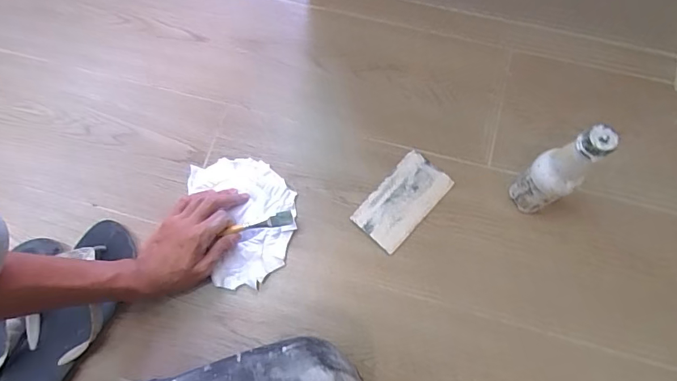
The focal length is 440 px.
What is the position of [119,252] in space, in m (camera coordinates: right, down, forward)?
(-0.286, 0.081, 0.580)

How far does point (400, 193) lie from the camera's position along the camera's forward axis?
0.603 m

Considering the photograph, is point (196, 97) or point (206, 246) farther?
point (196, 97)

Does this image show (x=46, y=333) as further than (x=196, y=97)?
No

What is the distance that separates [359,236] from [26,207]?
0.455 metres

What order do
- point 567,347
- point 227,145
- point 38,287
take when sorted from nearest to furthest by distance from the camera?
point 38,287, point 567,347, point 227,145

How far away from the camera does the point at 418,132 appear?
0.633 meters

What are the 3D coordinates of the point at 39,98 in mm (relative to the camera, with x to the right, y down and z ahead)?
(-428, -132, 634)

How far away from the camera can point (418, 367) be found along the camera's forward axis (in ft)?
1.812

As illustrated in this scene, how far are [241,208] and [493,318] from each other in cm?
35.8

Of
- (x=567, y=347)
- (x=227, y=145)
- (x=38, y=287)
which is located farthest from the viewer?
(x=227, y=145)

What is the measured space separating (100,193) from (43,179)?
0.280 feet

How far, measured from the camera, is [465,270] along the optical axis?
23.10 inches

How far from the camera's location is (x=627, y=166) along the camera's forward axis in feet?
1.977

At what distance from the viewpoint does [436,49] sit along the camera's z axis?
25.68 inches

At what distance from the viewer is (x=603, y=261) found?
57.7cm

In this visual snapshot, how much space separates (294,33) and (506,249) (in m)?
0.435

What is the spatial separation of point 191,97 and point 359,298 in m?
0.375

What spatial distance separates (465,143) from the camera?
62.5cm

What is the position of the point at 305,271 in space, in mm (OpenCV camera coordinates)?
(-44, 108, 586)

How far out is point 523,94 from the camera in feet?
2.095

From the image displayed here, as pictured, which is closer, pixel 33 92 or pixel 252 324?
pixel 252 324

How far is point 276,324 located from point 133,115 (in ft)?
1.180
